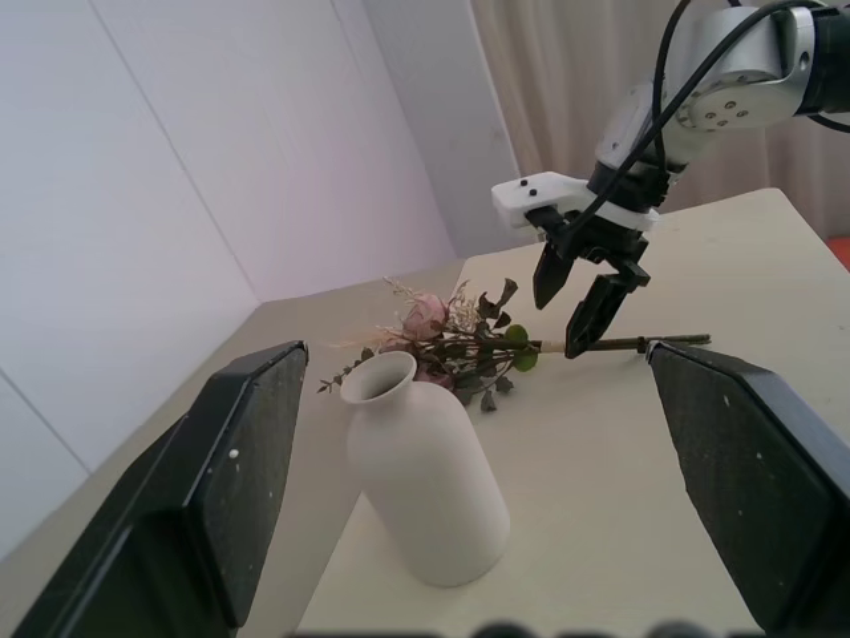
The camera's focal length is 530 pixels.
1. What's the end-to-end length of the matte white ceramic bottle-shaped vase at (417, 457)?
approximately 0.16 m
